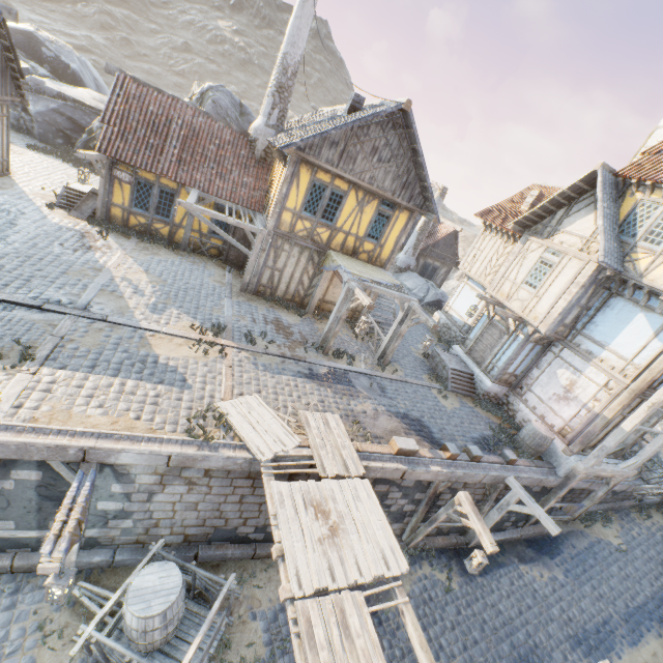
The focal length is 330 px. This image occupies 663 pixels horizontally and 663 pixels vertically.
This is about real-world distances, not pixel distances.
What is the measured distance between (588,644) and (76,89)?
43431 millimetres

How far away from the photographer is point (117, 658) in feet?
17.7

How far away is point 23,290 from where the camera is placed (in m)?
8.95

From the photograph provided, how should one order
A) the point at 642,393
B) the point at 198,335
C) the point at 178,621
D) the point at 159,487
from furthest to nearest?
the point at 642,393 > the point at 198,335 > the point at 159,487 > the point at 178,621

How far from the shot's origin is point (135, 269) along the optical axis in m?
12.3

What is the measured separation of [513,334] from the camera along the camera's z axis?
47.4ft

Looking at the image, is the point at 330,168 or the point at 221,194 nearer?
the point at 330,168

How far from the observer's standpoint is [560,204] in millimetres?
13797

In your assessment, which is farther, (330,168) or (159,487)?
(330,168)

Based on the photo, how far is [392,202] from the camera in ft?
45.7

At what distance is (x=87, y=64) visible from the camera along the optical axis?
104 ft

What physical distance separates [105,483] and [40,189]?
1518cm

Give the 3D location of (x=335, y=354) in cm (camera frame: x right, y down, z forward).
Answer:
(14, 90, 1284)

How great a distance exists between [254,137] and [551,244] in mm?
13964

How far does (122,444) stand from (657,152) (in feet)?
60.9

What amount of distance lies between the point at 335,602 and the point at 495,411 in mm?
11406

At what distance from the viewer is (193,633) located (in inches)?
251

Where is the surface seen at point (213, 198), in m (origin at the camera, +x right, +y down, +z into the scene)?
(-5.23, -5.92, 14.73)

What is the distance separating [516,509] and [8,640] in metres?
12.4

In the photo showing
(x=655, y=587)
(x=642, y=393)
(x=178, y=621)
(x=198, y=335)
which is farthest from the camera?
(x=655, y=587)

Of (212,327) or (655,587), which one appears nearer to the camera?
(212,327)

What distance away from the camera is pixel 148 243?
579 inches

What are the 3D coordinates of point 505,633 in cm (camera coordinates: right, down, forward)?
(516, 897, 985)
